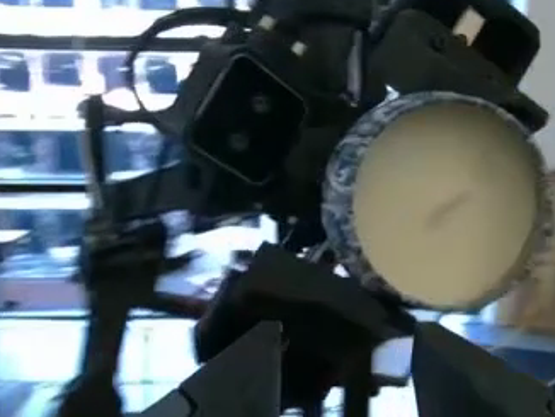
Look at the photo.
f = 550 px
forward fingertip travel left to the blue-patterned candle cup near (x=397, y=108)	5.9 cm
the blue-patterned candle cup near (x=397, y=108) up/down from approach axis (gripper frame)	Up: 4.0 cm
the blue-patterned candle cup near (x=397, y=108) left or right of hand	Right
